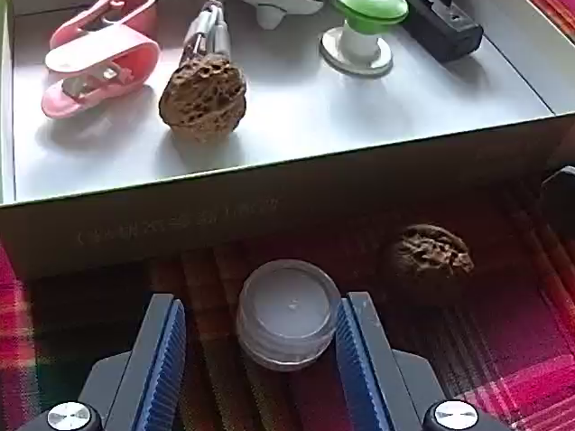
To shift a zoomed-in viewing window from the walnut near (205, 98) over to the green lid near (371, 8), would the window move right or left? Answer: right
If the arm must stay on the far side of the walnut near (205, 98) from the green lid near (371, 8), which side of the walnut near (205, 98) should it be on, right or left? Answer: left
